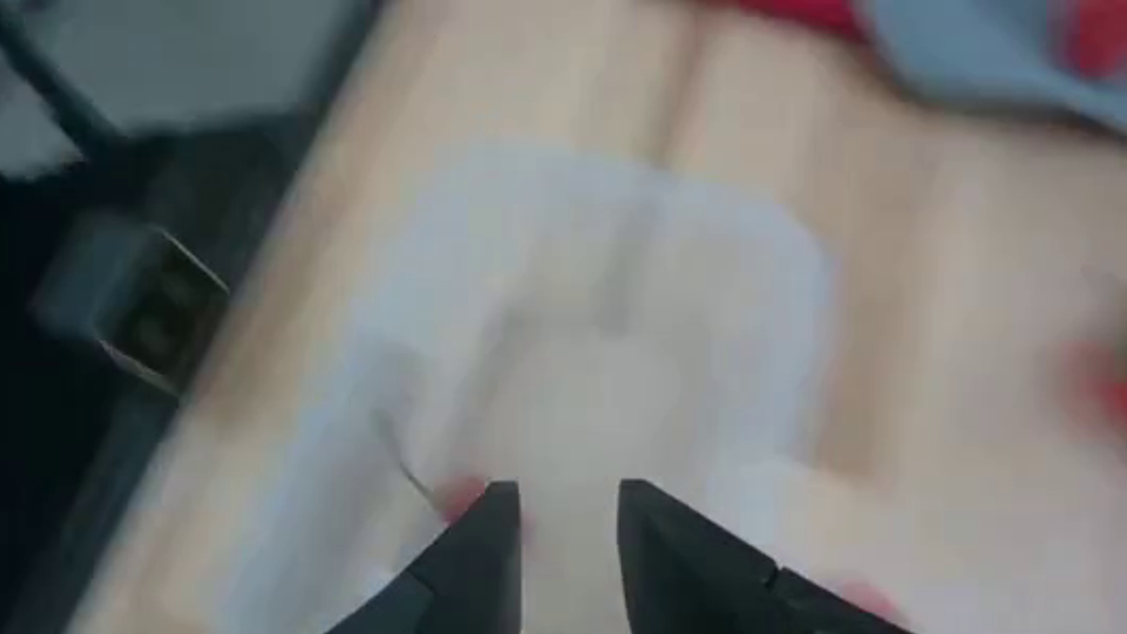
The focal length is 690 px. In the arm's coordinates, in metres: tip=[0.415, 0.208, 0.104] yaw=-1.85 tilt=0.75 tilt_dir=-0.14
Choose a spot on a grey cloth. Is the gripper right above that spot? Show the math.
Grey cloth: at (972, 52)
Going straight down, the gripper lands at: (587, 582)
Error right in the image: about 0.147 m
Error up in the image: about 0.181 m
Image right, in the arm's axes = (cos(yaw), sin(yaw)) = (cos(-1.85), sin(-1.85)) = (-0.276, -0.961)
Image up, in the arm's axes = (-sin(yaw), cos(yaw)) = (0.961, -0.276)
Move = error right * image right + error up * image up = 0.147 * (-0.276, -0.961) + 0.181 * (0.961, -0.276) = (0.133, -0.191) m
Target = tip + move = (0.415, 0.208) + (0.133, -0.191) = (0.548, 0.017) m
Length of the move = sqrt(0.133^2 + (-0.191)^2) = 0.233 m
Lined up (within 0.02 m)? 0.233 >= 0.02, so no
